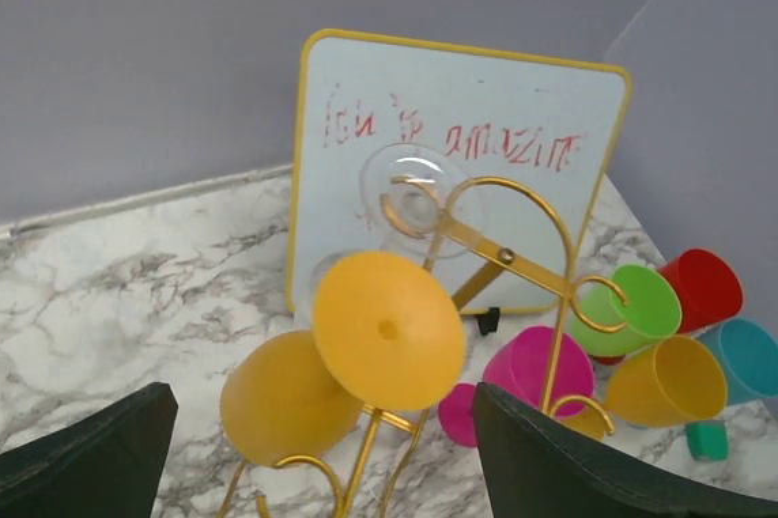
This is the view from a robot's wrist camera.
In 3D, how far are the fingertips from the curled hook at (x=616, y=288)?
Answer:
218mm
